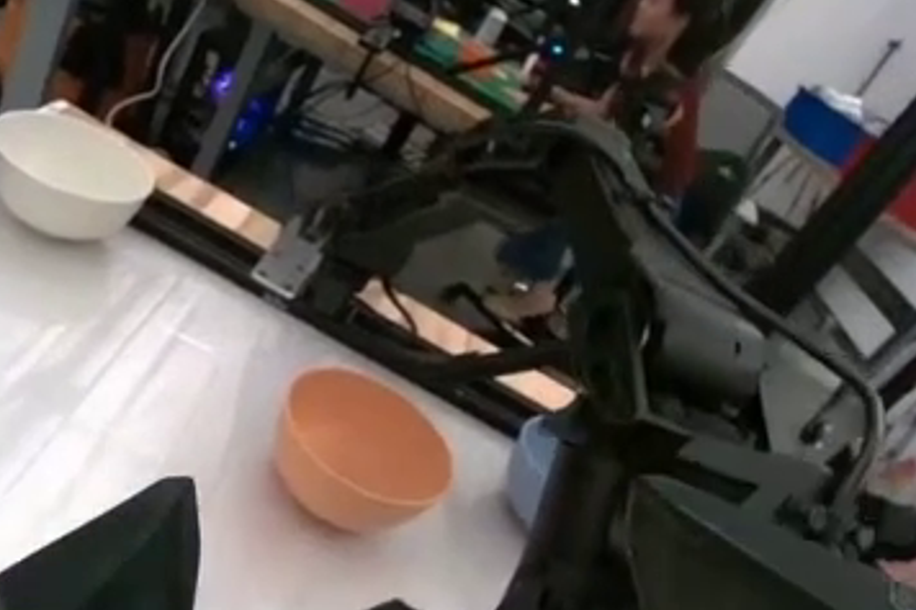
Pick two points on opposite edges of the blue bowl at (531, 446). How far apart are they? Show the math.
Physical span ≈ 9.8 cm
Edges: (515, 514), (543, 418)
Apparent span = √((543 - 515)² + (514 - 418)²) = 100 px
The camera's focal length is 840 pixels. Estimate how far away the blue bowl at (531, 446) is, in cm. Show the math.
Depth = focal length · physical span / apparent span = 840 · 9.8 / 100 = 82.3 cm
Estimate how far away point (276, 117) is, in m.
3.28
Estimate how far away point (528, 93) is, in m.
2.34
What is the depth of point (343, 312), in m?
0.92
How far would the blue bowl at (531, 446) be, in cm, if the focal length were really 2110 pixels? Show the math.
Depth = focal length · physical span / apparent span = 2110 · 9.8 / 100 = 206.8 cm
